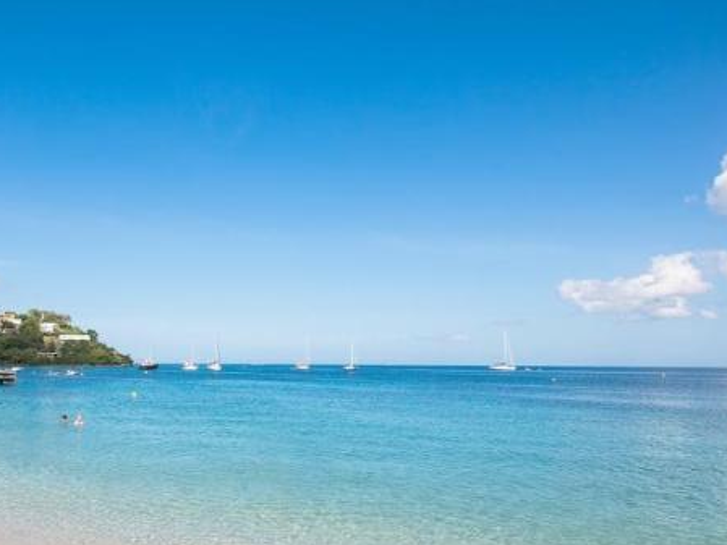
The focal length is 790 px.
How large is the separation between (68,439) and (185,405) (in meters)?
32.6

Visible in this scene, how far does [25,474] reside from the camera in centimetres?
2049

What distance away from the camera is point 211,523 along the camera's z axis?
1498 centimetres

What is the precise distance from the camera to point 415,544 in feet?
45.7

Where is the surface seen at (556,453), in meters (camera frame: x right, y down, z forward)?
(7.03, 7.03, 31.19)

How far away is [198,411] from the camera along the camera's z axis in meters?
54.9

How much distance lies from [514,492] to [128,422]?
1086 inches

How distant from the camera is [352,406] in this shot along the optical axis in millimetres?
64528

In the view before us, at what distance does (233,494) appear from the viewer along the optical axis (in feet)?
60.9

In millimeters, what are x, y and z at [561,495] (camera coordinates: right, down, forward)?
(4802, 5715, 20596)

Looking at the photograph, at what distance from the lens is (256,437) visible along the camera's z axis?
114 ft

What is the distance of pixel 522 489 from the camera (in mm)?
21384

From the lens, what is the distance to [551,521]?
16.9m

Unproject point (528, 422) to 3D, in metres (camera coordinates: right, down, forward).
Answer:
(9.27, 9.06, 48.13)
